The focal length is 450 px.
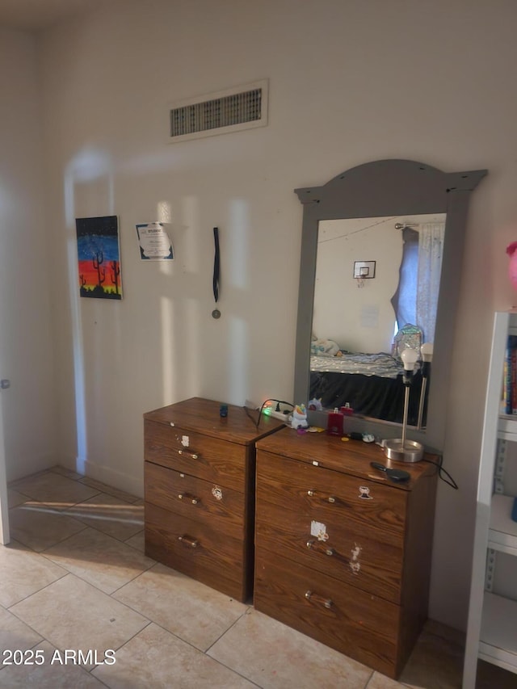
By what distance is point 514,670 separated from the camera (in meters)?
1.43

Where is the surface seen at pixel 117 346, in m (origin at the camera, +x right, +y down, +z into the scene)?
(-0.89, 0.01, 2.82)

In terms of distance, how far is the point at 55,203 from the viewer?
301 cm

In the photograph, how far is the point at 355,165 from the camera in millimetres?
1873

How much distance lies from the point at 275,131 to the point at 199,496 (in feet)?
5.57

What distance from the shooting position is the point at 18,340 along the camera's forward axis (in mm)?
3014

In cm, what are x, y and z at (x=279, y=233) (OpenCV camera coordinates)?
(10, -52, 210)

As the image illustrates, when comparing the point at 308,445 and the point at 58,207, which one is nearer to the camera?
the point at 308,445

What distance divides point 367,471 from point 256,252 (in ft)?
3.77

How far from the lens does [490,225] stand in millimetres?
1621

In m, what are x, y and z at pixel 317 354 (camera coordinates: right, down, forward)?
(0.26, 0.04, 2.01)

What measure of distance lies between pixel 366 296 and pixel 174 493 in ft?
4.12

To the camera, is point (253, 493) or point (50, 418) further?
point (50, 418)

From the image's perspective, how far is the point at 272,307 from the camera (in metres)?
2.16

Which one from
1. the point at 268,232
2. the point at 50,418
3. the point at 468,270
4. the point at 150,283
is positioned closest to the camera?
the point at 468,270

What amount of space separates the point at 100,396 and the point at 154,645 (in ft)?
5.38

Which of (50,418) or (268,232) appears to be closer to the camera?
(268,232)

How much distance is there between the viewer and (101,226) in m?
2.74

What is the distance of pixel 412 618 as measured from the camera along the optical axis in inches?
66.6

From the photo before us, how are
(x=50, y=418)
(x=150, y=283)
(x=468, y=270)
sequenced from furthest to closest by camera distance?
(x=50, y=418) → (x=150, y=283) → (x=468, y=270)

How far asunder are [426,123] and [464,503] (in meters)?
1.48

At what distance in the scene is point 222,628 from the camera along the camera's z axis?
1798mm

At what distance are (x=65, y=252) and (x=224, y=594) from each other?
7.56 feet
